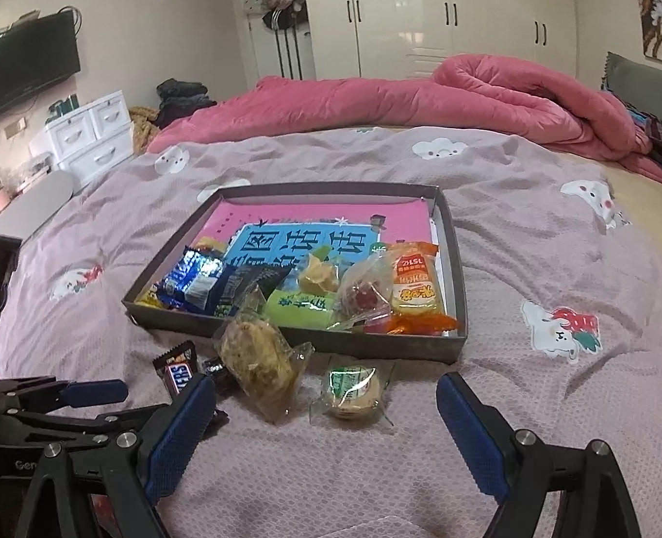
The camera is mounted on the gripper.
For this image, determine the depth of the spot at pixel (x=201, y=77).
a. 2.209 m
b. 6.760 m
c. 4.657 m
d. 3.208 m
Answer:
a.
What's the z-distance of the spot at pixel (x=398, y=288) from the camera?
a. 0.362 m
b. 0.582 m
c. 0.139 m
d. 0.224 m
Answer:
d.
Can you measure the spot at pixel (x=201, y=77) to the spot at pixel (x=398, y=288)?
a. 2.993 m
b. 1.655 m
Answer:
a.
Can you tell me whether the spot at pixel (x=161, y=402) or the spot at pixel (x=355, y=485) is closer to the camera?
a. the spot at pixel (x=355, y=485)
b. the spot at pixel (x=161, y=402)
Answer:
a.
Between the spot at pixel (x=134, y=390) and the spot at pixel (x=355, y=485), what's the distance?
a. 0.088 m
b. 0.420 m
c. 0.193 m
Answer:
c.
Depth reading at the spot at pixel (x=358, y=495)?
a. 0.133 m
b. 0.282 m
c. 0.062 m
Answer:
a.
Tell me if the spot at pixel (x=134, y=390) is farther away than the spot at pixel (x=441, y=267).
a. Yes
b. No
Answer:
b.
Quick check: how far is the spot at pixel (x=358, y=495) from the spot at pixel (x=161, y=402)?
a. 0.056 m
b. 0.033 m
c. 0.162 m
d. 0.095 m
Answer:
c.
